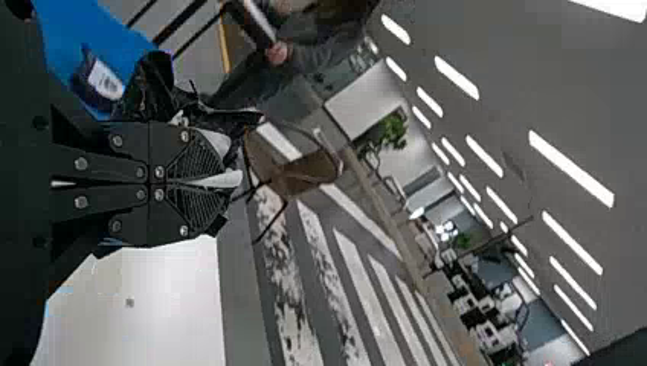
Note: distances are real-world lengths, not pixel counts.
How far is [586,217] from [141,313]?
194.31 inches

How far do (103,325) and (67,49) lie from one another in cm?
47.3

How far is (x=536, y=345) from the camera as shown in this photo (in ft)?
21.291

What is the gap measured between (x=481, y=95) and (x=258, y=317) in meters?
4.292

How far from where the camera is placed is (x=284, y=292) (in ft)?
7.207

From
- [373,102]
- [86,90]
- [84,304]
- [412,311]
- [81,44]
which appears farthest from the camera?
[373,102]

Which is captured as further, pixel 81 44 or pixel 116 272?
pixel 81 44

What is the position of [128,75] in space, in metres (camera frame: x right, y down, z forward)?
(-0.396, -0.212, 0.654)

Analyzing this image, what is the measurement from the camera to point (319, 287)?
2.700 m

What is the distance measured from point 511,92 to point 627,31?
1782mm

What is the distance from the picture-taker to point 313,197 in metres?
4.131

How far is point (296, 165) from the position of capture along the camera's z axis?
2274mm

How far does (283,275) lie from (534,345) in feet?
21.656

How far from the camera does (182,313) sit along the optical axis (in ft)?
1.417

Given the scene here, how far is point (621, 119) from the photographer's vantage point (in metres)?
2.625

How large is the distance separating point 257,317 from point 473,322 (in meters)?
6.805

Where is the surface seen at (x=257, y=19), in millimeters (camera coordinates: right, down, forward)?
(-286, -658, 1330)

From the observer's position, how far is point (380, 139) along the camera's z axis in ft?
27.014

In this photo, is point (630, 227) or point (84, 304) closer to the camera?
point (84, 304)

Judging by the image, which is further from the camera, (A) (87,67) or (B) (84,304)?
(A) (87,67)

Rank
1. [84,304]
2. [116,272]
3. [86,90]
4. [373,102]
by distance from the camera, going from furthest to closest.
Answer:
[373,102]
[86,90]
[116,272]
[84,304]

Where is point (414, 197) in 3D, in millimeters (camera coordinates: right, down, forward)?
(2158, 394, 8299)

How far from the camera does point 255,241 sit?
226.6 centimetres
